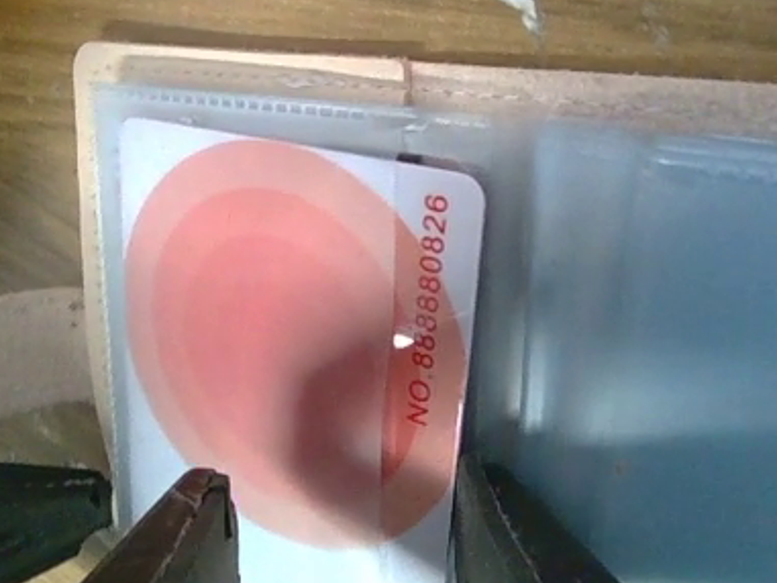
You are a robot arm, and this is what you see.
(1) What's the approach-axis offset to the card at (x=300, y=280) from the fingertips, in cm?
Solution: 1.5 cm
